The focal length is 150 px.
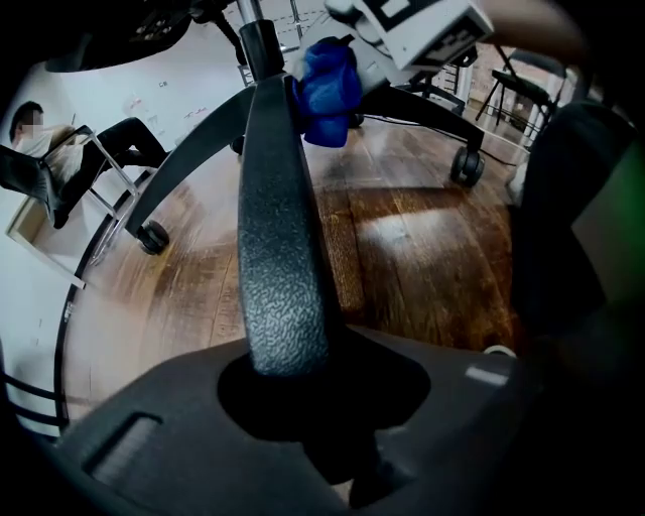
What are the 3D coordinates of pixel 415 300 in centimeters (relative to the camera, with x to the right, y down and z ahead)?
(9.1, 4.5, 12.8)

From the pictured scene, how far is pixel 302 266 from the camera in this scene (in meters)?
0.065

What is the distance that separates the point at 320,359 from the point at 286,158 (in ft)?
0.350

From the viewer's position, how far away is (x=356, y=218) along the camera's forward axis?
0.191m

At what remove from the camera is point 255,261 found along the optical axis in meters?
0.065

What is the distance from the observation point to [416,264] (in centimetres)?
14.6

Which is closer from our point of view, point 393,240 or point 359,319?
point 359,319

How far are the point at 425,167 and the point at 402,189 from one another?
105 mm

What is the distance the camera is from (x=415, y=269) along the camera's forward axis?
0.144 meters

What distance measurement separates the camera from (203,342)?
134mm

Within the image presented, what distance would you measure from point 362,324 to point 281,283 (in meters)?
0.097

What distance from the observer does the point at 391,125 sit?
391 millimetres

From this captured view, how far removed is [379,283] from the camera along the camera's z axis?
5.64 inches

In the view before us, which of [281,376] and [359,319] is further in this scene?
[359,319]

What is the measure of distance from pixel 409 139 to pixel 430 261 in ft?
1.233

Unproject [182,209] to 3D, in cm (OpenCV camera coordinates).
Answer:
(-35.3, -11.5, 30.5)

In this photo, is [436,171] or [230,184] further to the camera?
[230,184]
